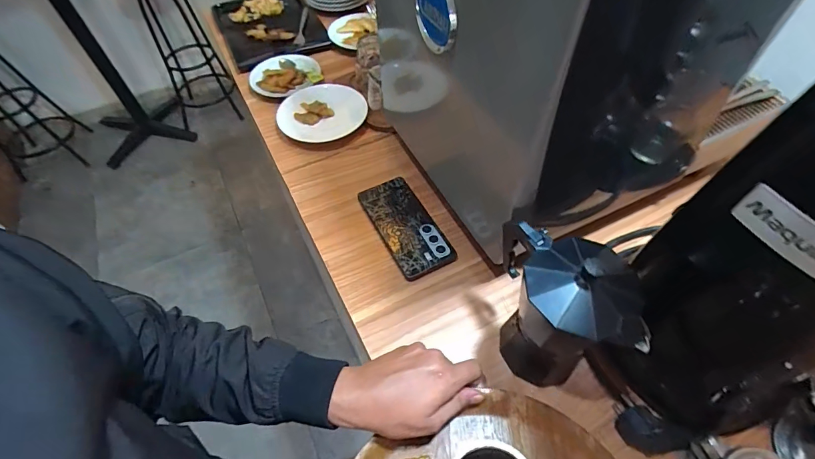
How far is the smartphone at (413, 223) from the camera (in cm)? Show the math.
Edges: (380, 183), (433, 271)
Real span across the line of sight ≈ 14.5 cm
Apparent span = √((433 - 380)² + (271 - 183)²) = 103 px
Focal length ≈ 390 px
Distance = focal length × real span / apparent span = 390 × 14.5 / 103 = 54.9 cm
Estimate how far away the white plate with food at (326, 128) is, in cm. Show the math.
Edges: (275, 122), (367, 105)
Real span across the line of sight ≈ 16.5 cm
Apparent span = √((367 - 275)² + (122 - 105)²) = 94 px
Distance = focal length × real span / apparent span = 390 × 16.5 / 94 = 68.5 cm
